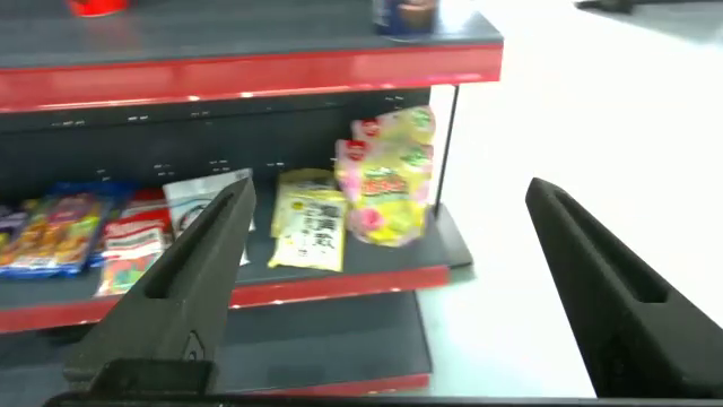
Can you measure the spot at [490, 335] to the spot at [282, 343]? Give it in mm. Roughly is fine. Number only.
624
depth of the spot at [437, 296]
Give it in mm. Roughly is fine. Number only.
1232
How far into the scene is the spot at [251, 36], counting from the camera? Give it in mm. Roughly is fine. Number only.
400
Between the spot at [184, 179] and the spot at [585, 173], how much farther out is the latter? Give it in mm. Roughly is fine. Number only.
871
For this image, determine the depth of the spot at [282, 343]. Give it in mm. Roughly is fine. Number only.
1020
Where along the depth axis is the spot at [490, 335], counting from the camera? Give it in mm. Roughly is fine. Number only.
1146
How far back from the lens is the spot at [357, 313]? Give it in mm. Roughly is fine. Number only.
1068
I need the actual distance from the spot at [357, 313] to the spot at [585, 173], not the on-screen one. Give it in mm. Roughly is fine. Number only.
1326
